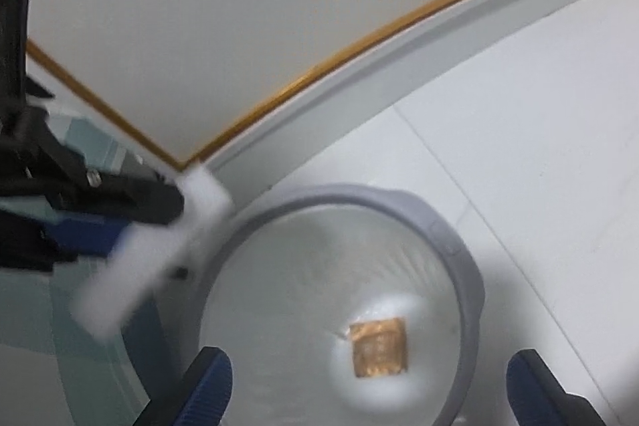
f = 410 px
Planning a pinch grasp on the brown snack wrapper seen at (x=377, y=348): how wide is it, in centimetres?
Just about 6.2 cm.

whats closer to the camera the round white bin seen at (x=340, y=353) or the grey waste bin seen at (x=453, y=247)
The grey waste bin sits closer.

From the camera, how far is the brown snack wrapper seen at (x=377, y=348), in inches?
The depth is 17.5 in.

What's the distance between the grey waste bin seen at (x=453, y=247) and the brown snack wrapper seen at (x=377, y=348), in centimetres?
I get 23.8 cm.

